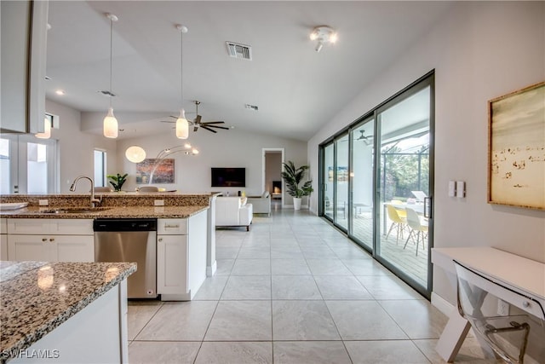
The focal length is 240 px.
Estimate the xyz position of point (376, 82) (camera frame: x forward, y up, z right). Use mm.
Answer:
(3316, 1400, 1466)

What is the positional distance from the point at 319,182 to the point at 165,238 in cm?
591

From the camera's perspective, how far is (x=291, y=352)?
1.68 metres

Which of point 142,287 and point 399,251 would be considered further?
point 399,251

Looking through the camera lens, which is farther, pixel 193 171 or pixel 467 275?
pixel 193 171

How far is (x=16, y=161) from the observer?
5305 mm

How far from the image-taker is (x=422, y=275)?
2.65 meters

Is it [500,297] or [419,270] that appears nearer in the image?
[500,297]

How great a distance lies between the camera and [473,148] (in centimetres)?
182

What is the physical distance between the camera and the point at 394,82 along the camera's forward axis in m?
2.86

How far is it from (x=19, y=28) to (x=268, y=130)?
26.2 feet

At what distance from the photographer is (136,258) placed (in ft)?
7.39

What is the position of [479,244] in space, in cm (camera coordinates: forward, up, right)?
(178, -47, 156)

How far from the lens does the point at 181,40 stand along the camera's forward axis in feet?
9.85

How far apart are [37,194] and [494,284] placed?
169 inches

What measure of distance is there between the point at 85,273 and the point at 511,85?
8.40 feet

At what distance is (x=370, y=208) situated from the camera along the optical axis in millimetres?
3918

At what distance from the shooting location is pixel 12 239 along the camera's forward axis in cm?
222

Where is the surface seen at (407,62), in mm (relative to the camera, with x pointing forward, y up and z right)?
(2613, 1320, 1494)

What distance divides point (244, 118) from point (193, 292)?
569 cm

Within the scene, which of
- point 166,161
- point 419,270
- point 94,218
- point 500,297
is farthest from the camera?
point 166,161

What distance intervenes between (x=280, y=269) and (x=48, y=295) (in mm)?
2671

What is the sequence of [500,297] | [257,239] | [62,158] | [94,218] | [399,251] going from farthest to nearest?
[62,158], [257,239], [399,251], [94,218], [500,297]
